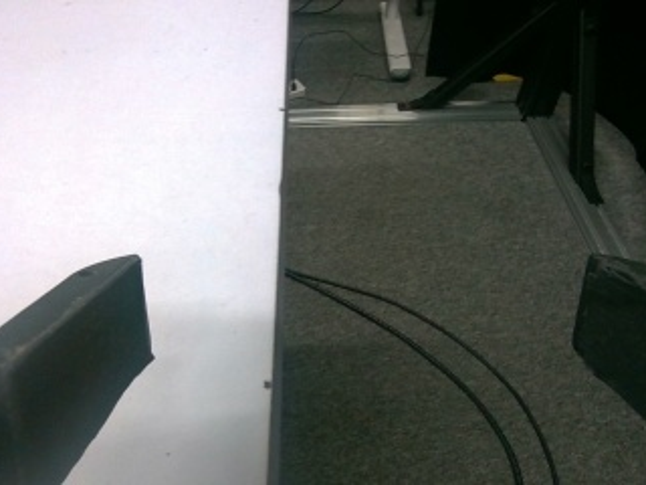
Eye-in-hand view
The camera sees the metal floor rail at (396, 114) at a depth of 124 centimetres.
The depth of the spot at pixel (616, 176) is 105 centimetres.
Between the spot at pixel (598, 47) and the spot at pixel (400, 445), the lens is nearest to the spot at pixel (400, 445).
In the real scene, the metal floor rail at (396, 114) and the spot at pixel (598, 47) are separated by 50 centimetres, point to point.
